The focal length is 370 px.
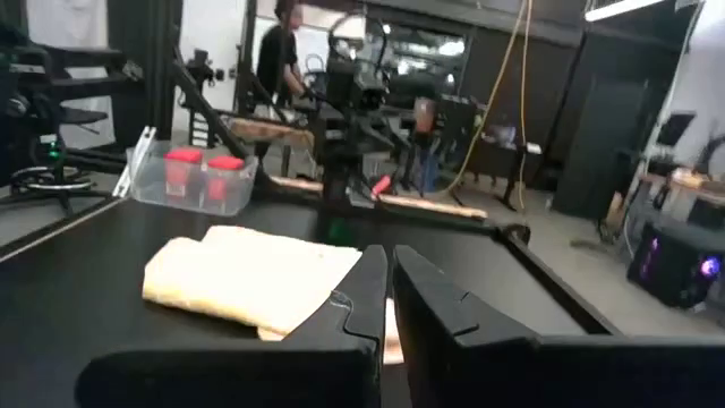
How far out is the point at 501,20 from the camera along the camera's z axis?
143.16 inches

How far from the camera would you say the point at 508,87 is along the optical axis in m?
3.81

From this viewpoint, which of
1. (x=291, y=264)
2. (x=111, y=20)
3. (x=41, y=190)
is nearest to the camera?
(x=291, y=264)

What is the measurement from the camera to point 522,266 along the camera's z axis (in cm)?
66.1

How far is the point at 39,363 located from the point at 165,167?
14.70 inches

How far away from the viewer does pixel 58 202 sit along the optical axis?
2.37m

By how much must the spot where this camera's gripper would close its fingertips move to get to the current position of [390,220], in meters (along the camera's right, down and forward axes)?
(0.051, 0.020, 0.662)

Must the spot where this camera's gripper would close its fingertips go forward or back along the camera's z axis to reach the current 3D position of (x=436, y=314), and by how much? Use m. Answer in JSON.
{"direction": "back", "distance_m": 0.042}

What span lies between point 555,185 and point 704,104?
1428mm

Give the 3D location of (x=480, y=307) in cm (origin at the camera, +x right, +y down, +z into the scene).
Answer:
(2.3, 2.0, 6.9)

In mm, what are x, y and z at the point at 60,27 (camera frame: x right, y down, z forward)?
(-2075, -1203, 2537)

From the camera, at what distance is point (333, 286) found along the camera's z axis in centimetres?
43.5

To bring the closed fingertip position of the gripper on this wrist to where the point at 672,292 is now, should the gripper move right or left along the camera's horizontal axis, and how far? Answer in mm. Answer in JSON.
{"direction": "right", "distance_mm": 2244}

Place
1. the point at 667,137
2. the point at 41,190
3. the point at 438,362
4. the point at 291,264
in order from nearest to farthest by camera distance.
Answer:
the point at 438,362 → the point at 291,264 → the point at 41,190 → the point at 667,137

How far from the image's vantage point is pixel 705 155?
11.030 ft

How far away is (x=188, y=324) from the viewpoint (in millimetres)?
355

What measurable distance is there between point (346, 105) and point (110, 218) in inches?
15.88

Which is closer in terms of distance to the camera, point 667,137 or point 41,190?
point 41,190

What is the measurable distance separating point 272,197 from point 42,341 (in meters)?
0.48

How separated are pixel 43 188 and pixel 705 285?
4513 mm

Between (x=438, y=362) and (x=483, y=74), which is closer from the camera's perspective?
(x=438, y=362)

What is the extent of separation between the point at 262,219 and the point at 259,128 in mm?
1152

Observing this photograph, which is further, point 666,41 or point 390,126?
point 666,41

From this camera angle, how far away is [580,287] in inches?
104.20

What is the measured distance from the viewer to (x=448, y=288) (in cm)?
7.8

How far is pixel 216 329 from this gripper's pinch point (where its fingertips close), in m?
0.31

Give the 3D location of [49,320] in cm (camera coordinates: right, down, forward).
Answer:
(-27.7, 10.6, 32.6)
